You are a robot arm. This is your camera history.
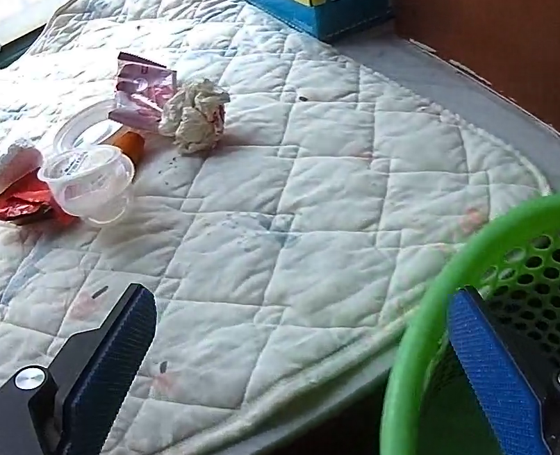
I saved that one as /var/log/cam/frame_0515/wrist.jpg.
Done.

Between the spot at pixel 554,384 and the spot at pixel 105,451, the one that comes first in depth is the spot at pixel 554,384.
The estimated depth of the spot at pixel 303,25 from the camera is 468 millimeters.
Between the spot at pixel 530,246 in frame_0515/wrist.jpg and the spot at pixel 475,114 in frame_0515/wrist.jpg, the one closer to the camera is the spot at pixel 530,246 in frame_0515/wrist.jpg.
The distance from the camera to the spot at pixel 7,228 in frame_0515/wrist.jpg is 355 millimeters.
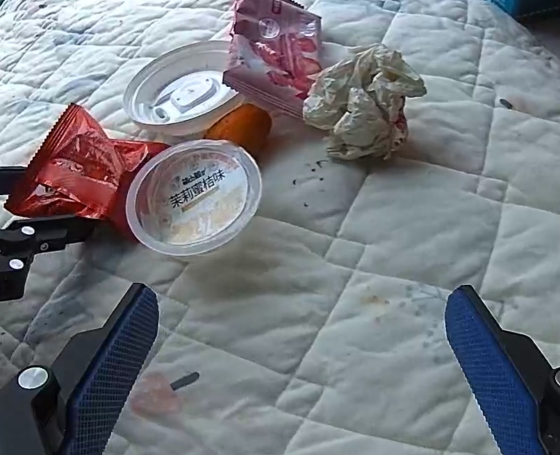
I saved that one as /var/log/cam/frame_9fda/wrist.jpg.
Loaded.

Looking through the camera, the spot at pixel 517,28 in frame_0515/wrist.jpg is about 306 millimeters away.
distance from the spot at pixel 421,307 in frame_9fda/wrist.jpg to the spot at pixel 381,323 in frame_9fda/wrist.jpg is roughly 20 millimeters
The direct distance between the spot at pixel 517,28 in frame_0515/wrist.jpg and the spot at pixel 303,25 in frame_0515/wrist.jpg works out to 254 millimeters.
